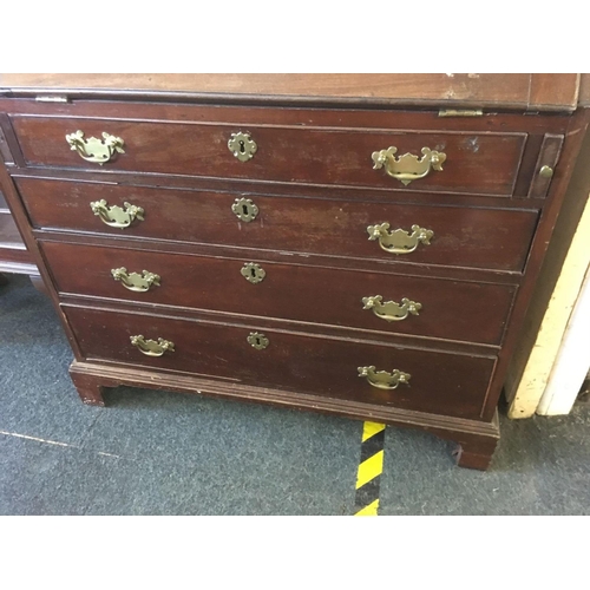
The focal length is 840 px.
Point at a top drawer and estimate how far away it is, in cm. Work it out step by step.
Position in the image: (281, 152)
Edge pixels: (19, 138), (518, 163)
Size in pixels = √((518 − 19)² + (163 − 138)²) = 500 px
Physical size ≈ 79.0 cm
Distance from the camera = focal length × physical size ÷ size in pixels = 840 × 79.0 ÷ 500 = 132.7 cm
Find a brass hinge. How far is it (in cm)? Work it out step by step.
Position in the image: (460, 112)
Edge pixels: (439, 112), (483, 112)
Size in pixels = 483 − 439 = 44 px
Physical size ≈ 6.4 cm
Distance from the camera = focal length × physical size ÷ size in pixels = 840 × 6.4 ÷ 44 = 122.2 cm
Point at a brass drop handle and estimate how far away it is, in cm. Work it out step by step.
Position in the image: (408, 163)
Edge pixels: (374, 163), (441, 163)
Size in pixels = 441 − 374 = 67 px
Physical size ≈ 10.4 cm
Distance from the camera = focal length × physical size ÷ size in pixels = 840 × 10.4 ÷ 67 = 130.4 cm
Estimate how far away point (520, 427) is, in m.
1.768
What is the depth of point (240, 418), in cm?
182.7
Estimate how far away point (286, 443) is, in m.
1.767
